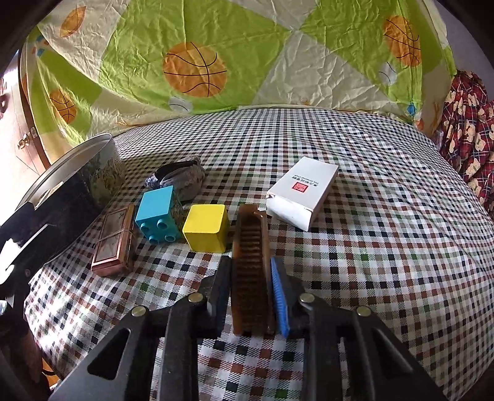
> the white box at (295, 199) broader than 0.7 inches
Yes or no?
Yes.
